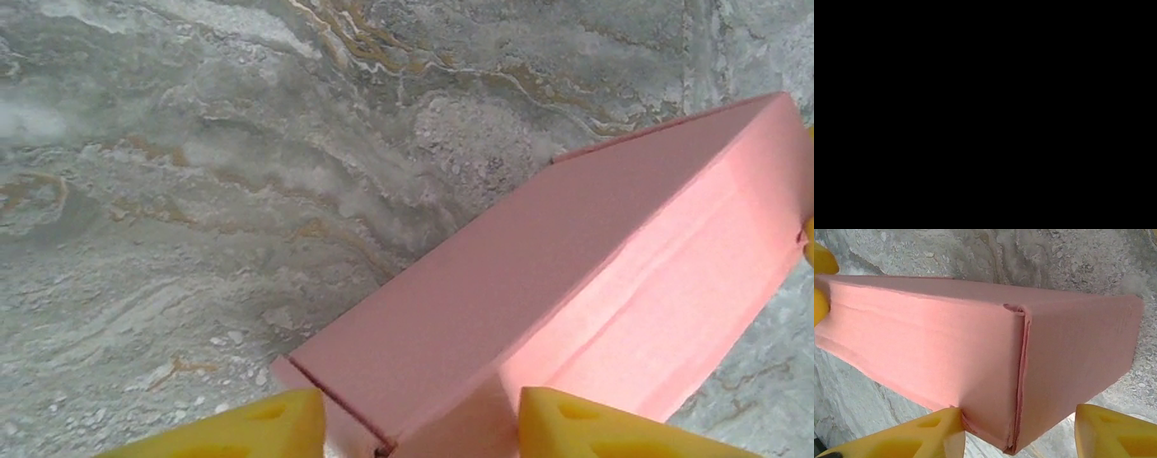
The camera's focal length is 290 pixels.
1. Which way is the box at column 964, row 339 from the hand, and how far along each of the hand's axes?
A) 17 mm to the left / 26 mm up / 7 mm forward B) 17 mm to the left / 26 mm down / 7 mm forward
A) 17 mm to the left / 26 mm up / 7 mm forward
